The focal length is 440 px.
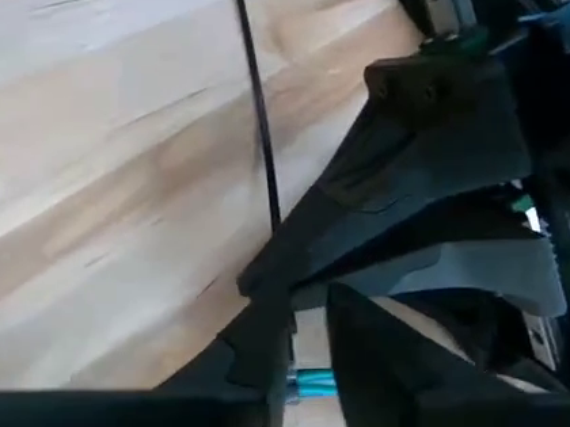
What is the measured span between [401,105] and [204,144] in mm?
78

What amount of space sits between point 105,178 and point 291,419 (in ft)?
0.33

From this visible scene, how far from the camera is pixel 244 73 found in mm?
197

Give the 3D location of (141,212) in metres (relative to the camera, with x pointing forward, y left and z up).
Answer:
(0.148, 0.049, 0.000)

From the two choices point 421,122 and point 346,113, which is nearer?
point 421,122

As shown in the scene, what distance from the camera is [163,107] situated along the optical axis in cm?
16.9

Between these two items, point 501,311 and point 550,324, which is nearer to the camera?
point 550,324

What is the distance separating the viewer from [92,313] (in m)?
0.13

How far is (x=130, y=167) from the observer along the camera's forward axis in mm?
153

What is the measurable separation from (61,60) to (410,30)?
0.21m

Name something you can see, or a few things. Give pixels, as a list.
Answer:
- thin black ziptie strand (257, 105)

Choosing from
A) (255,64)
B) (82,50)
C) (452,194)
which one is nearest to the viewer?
(452,194)

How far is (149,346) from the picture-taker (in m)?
0.13

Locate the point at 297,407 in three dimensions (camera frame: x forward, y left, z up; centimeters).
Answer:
(14.6, -0.4, -6.5)

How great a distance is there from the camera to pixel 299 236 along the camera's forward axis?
0.12 meters

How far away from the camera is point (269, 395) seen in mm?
60

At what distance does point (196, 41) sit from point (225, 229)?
8.8 centimetres

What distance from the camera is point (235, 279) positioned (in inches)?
6.07
